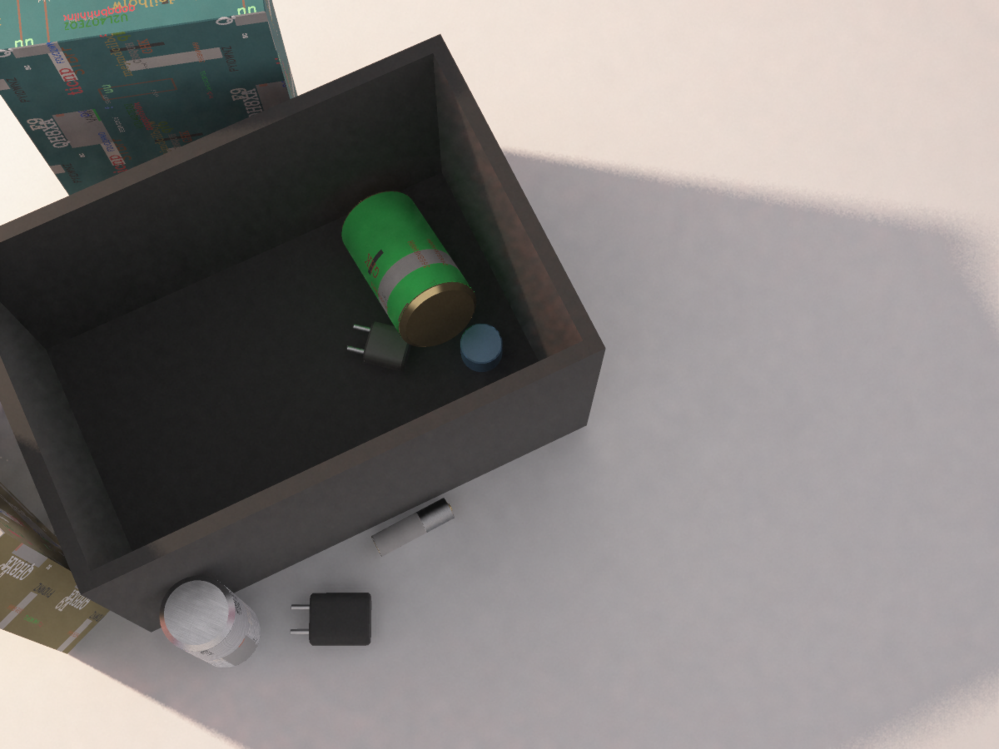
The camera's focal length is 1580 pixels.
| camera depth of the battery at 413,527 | 1.2 meters. |
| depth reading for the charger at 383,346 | 1.3 meters. |
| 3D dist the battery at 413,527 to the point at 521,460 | 0.1 meters. |
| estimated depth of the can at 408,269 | 1.2 meters. |
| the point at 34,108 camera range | 1.1 meters. |
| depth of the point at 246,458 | 1.3 meters. |
